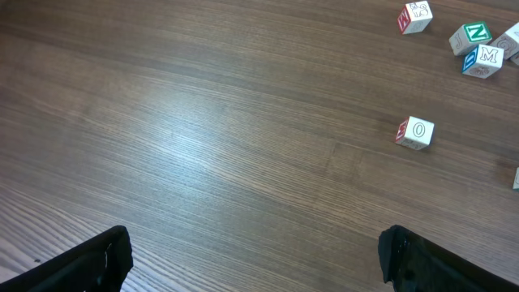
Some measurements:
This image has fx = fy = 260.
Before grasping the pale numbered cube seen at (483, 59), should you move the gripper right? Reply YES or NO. YES
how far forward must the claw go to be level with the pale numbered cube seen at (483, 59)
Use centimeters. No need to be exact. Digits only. 30
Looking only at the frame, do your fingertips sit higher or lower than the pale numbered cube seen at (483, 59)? lower
